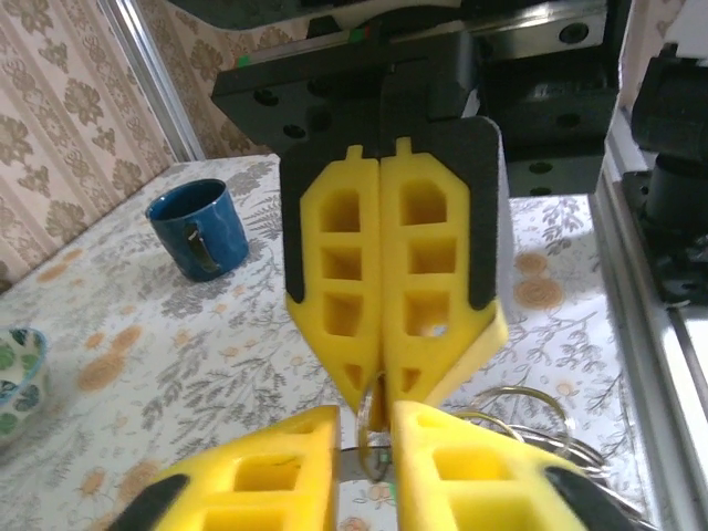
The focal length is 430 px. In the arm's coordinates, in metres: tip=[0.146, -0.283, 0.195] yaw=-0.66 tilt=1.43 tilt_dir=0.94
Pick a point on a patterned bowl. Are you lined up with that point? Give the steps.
Patterned bowl: pixel (23, 345)
Spot straight below the gripper: (366, 423)
Gap right in the image ≈ -0.342 m
Gap up in the image ≈ 0.221 m
Image right, in the arm's axes = (cos(yaw), sin(yaw)) = (cos(-0.66), sin(-0.66)) = (0.790, -0.613)
Image up, in the arm's axes = (-sin(yaw), cos(yaw)) = (0.613, 0.790)
Move = gap right × image right + gap up × image up = -0.342 × (0.790, -0.613) + 0.221 × (0.613, 0.790) = (-0.135, 0.384) m
New position = tip + move = (0.146, -0.283) + (-0.135, 0.384) = (0.011, 0.101) m
Length of the move = √((-0.135)² + 0.384²) = 0.407 m
Lined up (within 0.02 m)? 0.407 ≥ 0.02, so no
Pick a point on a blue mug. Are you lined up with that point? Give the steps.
Blue mug: pixel (195, 221)
Spot straight below the gripper: (366, 423)
Gap right in the image ≈ -0.188 m
Gap up in the image ≈ 0.320 m
Image right, in the arm's axes = (cos(yaw), sin(yaw)) = (cos(-0.66), sin(-0.66)) = (0.790, -0.613)
Image up, in the arm's axes = (-sin(yaw), cos(yaw)) = (0.613, 0.790)
Move = gap right × image right + gap up × image up = -0.188 × (0.790, -0.613) + 0.320 × (0.613, 0.790) = (0.048, 0.368) m
New position = tip + move = (0.146, -0.283) + (0.048, 0.368) = (0.194, 0.085) m
Length of the move = √(0.048² + 0.368²) = 0.371 m
Lined up (within 0.02 m)? 0.371 ≥ 0.02, so no
